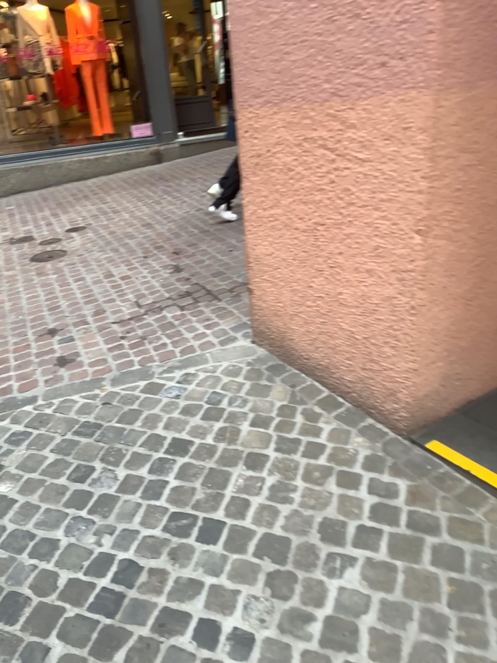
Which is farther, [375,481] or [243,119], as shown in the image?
[243,119]

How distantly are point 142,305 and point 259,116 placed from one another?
4.92 ft

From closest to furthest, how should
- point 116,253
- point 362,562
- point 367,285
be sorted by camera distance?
point 362,562 < point 367,285 < point 116,253

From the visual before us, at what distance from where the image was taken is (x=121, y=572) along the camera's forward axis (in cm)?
163

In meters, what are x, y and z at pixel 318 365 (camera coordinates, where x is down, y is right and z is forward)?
(0.17, 0.30, 2.30)

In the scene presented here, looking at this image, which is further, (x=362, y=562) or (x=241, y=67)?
(x=241, y=67)

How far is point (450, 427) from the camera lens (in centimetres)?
202

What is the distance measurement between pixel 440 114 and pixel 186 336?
5.48 feet

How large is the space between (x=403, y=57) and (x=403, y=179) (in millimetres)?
332

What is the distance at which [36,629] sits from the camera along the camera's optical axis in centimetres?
151

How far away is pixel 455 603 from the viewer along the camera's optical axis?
4.75 ft

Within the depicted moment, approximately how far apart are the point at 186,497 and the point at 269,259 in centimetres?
105

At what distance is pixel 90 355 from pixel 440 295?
68.7 inches

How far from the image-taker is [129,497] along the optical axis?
1.89 metres

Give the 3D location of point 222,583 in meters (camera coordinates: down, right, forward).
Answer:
(0.74, -0.07, 1.57)

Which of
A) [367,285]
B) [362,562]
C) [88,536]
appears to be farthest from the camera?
[367,285]

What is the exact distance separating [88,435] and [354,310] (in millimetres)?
1162

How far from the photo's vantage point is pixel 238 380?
2.42m

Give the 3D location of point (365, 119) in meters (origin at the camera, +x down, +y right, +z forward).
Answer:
(-0.64, 0.37, 1.71)

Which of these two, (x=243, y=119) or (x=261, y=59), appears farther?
(x=243, y=119)

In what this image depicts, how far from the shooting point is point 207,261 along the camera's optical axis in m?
3.86

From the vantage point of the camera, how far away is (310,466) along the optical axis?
1.93m

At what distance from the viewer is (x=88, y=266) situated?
4.09m
